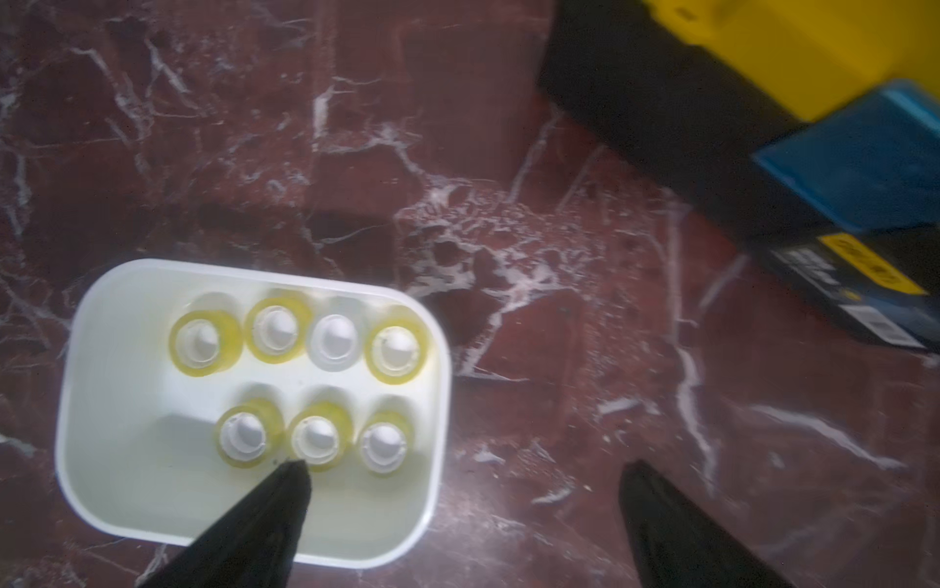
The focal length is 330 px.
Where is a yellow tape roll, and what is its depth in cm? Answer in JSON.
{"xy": [207, 331], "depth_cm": 27.5}
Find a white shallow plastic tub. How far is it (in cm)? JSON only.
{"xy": [148, 482], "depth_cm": 24.4}
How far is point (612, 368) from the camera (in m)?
0.271
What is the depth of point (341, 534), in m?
0.226
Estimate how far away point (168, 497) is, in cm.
24.1
